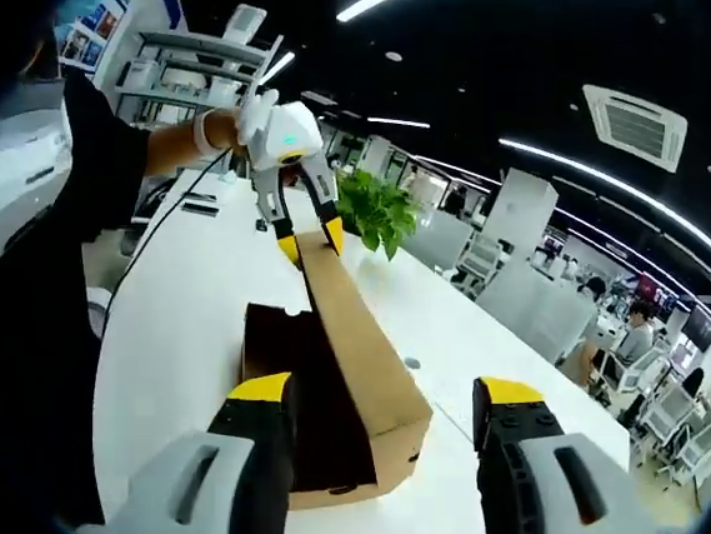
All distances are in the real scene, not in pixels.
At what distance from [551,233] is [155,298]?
6.580m

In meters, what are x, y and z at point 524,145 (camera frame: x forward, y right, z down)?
(3.185, 2.610, -1.907)

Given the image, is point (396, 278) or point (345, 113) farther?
point (345, 113)

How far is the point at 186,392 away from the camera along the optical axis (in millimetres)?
290

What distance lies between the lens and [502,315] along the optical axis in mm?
971

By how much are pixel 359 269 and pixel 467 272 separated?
2.808 meters

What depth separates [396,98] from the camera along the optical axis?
390.9 cm

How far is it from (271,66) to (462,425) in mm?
5164

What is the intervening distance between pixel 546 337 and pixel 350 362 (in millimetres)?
1009

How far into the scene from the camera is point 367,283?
859 millimetres

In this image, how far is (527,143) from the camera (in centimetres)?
304.7

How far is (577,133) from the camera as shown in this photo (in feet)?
6.330

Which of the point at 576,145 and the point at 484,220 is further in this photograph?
the point at 484,220

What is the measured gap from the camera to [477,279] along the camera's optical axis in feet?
10.902

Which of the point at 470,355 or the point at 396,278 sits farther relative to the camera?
the point at 396,278

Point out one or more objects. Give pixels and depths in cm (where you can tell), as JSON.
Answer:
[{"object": "lid", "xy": [303, 246], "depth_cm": 33.8}, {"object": "brown cardboard shoe box", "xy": [330, 419]}, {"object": "white bench", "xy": [194, 330], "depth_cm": 39.8}]

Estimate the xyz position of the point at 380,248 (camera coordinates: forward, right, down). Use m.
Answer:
(1.270, 0.121, -0.091)

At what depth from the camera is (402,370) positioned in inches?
6.32
